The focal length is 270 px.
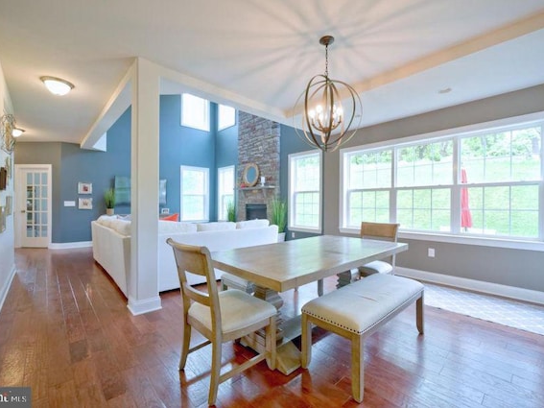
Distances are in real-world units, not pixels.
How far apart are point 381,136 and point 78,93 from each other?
4.47m

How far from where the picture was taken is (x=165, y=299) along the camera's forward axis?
9.96ft

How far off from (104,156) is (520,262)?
819 cm

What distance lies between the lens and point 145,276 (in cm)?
264

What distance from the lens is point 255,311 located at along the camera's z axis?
161 centimetres

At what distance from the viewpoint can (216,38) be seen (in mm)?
2380

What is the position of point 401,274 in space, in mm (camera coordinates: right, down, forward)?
(1943, 1051, 4031)

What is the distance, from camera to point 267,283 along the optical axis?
1.43 metres

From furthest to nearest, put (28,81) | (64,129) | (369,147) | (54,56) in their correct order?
1. (64,129)
2. (369,147)
3. (28,81)
4. (54,56)

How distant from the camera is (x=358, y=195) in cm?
470

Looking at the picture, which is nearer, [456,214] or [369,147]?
[456,214]

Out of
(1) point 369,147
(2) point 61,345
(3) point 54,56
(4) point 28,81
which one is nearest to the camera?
(2) point 61,345

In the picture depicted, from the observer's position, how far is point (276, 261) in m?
1.79

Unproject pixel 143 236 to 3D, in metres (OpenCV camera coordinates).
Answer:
(-1.25, 0.32, 2.62)

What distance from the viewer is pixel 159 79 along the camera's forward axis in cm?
285

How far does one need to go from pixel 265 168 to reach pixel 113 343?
4.71 metres

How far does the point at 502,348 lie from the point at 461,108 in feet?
9.43

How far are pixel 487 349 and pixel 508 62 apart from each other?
8.37 feet

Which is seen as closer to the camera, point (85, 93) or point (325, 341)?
point (325, 341)

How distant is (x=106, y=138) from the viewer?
22.0 feet

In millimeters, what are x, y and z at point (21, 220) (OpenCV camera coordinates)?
(-5857, 382, 6267)

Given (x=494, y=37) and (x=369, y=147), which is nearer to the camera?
(x=494, y=37)

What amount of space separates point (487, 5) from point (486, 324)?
261 centimetres
